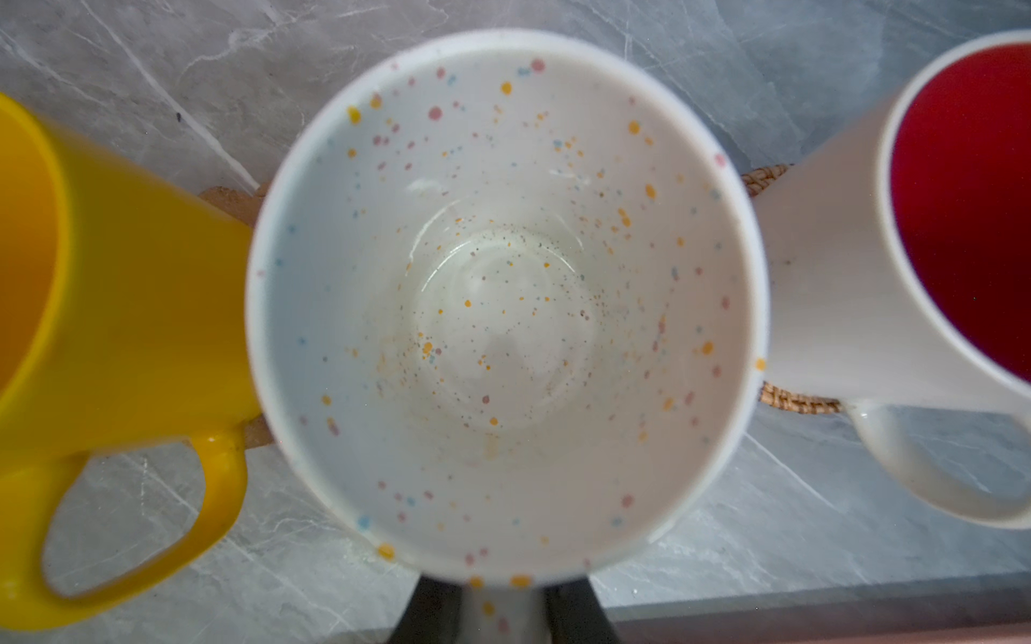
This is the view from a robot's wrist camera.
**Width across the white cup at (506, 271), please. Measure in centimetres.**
8.8

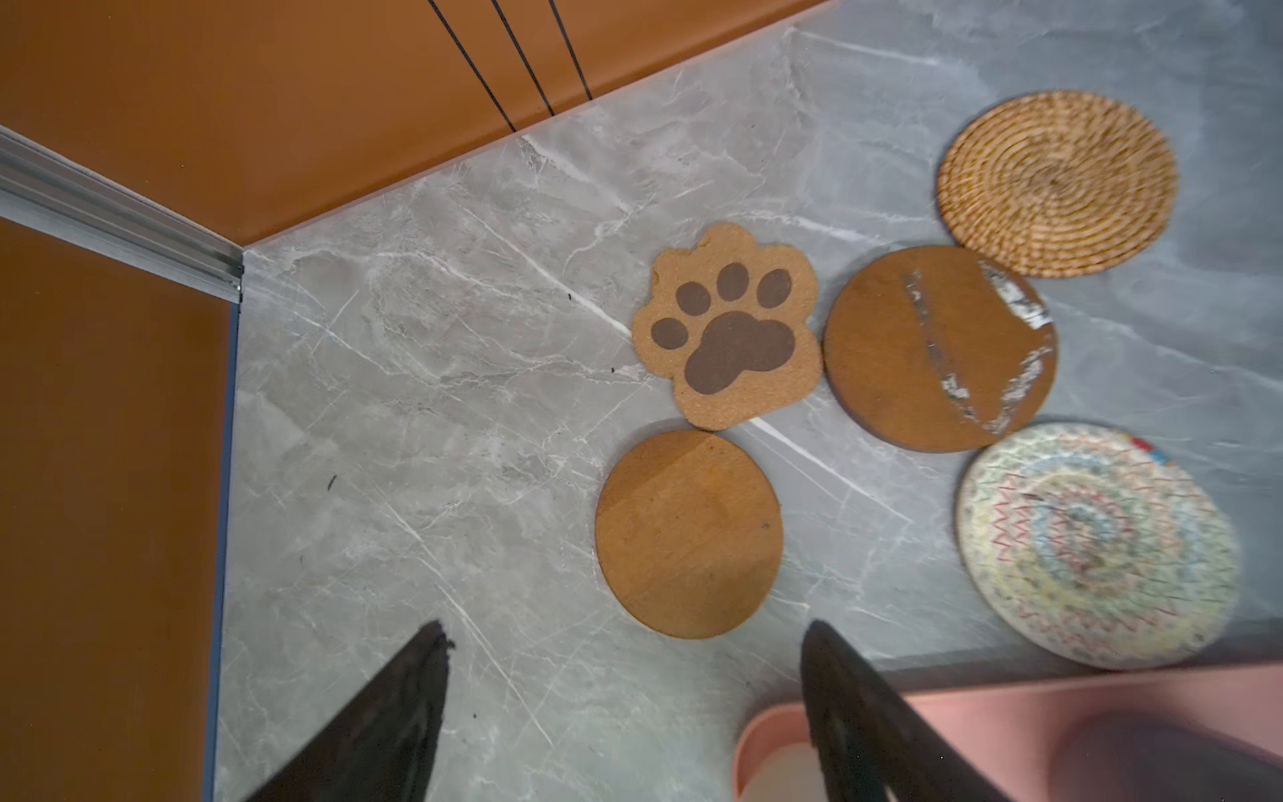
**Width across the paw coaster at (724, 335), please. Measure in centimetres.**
11.6

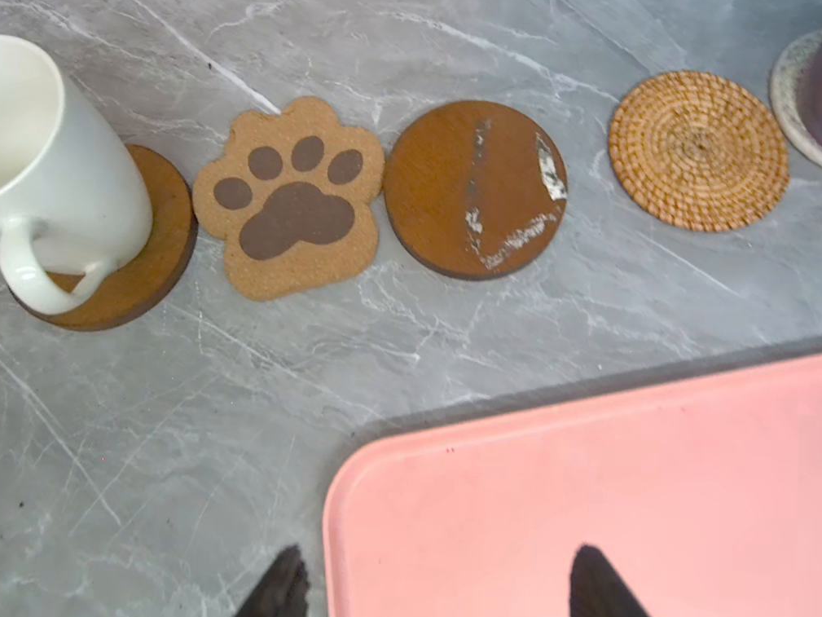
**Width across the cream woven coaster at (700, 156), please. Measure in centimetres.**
10.8

